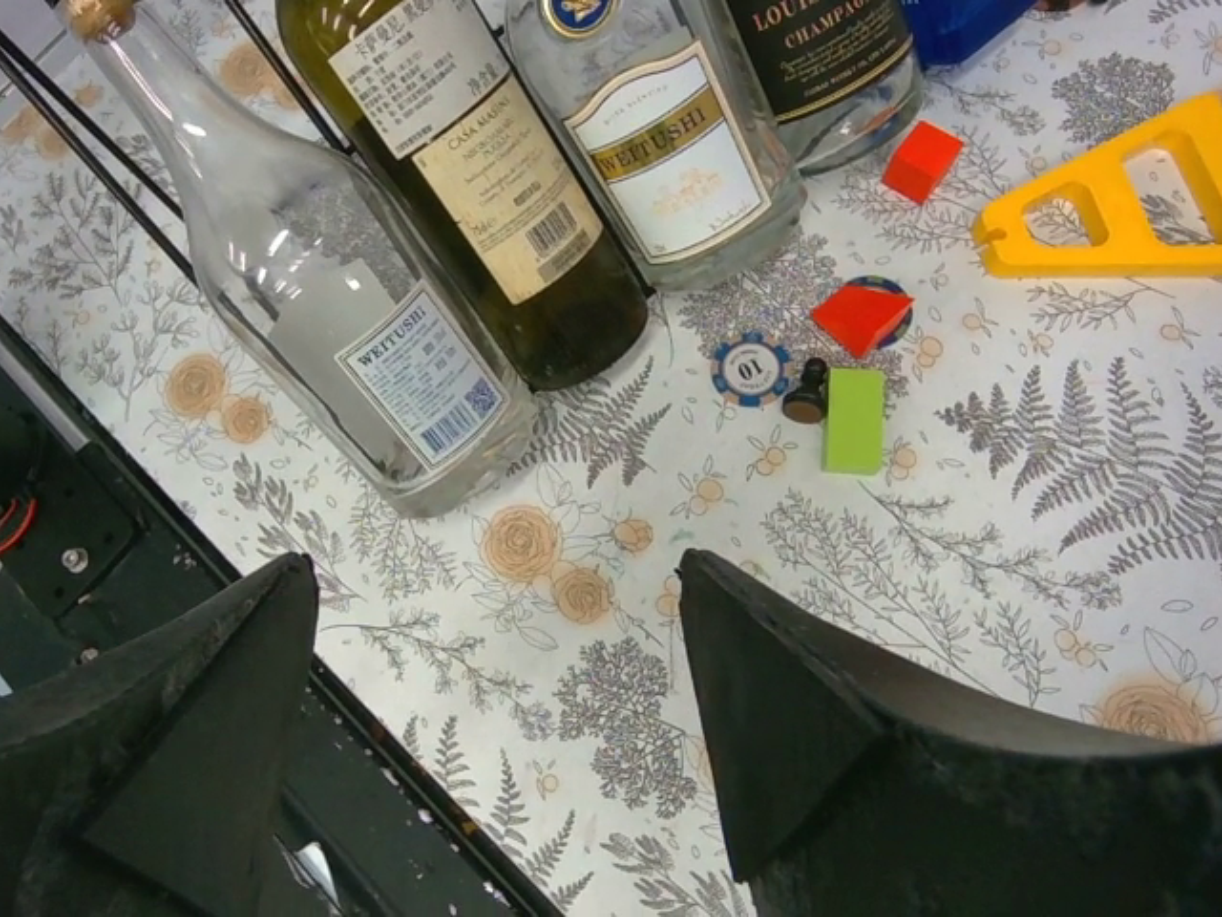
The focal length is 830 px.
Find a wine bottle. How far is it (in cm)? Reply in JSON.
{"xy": [400, 62], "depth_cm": 31.9}
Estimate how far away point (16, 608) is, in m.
0.463
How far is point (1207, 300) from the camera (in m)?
0.395
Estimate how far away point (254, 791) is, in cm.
11.4
